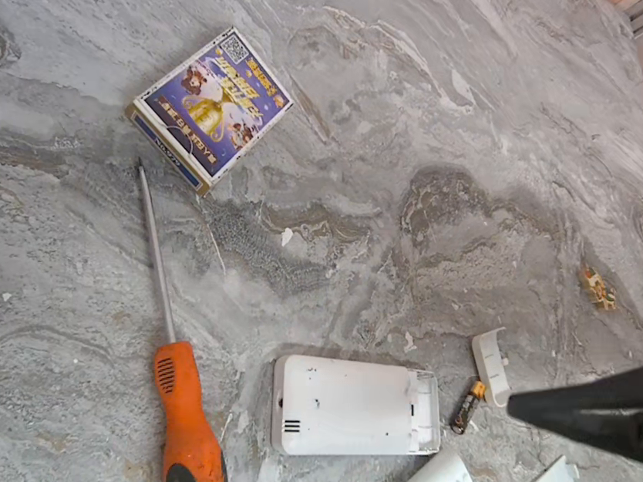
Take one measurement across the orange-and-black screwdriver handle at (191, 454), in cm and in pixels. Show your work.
Actual span: about 2.7 cm
Opposite edges: (163, 458), (221, 450)
Span in the image = sqrt((221 - 163)^2 + (458 - 450)^2) = 59 px
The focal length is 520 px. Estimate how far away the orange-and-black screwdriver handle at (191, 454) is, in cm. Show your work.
Distance = focal length * actual span / span in the image = 520 * 2.7 / 59 = 23.8 cm
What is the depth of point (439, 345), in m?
0.40
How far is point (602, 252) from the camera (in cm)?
57.2
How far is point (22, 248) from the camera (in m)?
0.25
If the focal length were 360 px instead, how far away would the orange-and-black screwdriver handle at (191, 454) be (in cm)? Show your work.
Distance = focal length * actual span / span in the image = 360 * 2.7 / 59 = 16.5 cm
